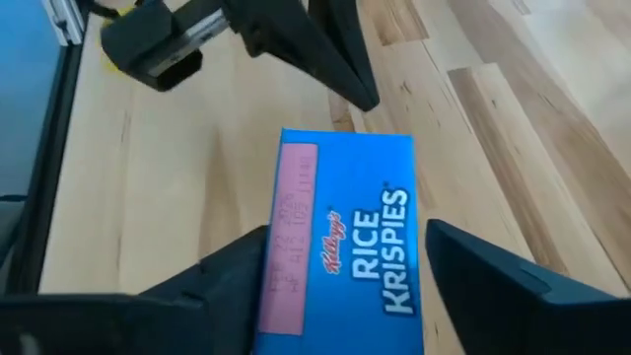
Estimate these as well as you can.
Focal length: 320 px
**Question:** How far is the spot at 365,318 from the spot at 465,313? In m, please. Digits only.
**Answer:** 0.026

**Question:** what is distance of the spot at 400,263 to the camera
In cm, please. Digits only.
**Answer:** 9.0

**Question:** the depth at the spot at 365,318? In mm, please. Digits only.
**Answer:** 83

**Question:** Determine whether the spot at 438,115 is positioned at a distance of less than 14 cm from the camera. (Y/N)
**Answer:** N

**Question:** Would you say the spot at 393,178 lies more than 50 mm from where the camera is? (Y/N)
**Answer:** Y

